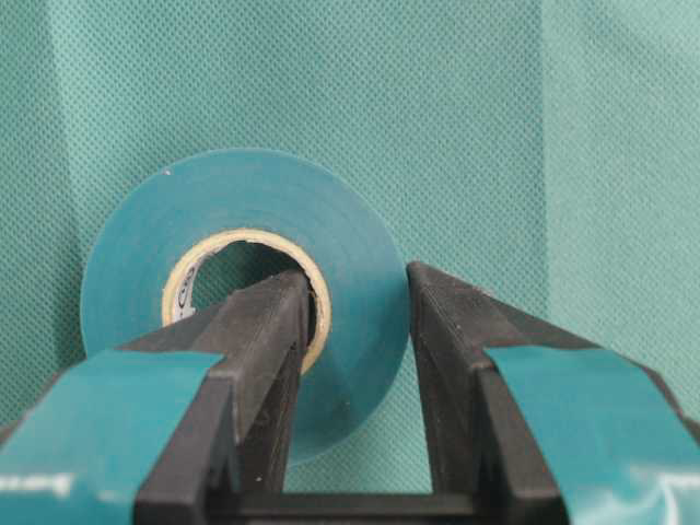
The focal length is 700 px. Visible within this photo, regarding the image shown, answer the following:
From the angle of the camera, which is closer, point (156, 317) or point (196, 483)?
point (196, 483)

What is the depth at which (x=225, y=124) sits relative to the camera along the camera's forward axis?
15.4 cm

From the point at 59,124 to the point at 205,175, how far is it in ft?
0.142

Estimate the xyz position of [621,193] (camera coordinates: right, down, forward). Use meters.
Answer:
(0.064, -0.015, 0.158)

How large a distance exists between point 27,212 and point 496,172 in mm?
105

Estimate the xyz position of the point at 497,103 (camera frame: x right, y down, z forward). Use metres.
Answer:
(0.035, -0.035, 0.155)

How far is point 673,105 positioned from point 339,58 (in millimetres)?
76

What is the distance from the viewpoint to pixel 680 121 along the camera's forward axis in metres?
0.156

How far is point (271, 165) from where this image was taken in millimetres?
135

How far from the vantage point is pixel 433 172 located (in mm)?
156

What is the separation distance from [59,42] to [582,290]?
130mm

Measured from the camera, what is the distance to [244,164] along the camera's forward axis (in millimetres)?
134

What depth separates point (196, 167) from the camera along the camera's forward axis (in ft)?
0.441

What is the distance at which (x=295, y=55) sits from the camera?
0.502ft

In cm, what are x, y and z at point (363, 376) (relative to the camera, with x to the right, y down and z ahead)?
(0.5, 2.4, 14.1)

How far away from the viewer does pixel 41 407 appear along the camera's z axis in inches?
3.11

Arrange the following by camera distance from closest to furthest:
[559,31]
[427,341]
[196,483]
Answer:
1. [196,483]
2. [427,341]
3. [559,31]

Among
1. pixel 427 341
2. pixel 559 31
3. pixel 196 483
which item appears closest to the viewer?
pixel 196 483

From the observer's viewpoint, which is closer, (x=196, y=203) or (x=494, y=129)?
(x=196, y=203)

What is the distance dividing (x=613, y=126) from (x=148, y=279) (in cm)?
10.6

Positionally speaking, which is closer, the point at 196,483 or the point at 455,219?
the point at 196,483

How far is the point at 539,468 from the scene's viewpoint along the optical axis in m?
0.070

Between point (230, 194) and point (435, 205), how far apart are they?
48 millimetres
